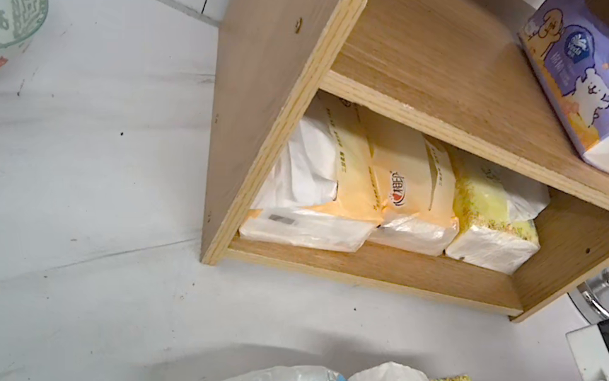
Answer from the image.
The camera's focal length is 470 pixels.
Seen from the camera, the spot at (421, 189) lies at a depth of 0.38m.
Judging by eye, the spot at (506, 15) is 0.43m from the camera.
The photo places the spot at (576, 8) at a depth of 0.35m.
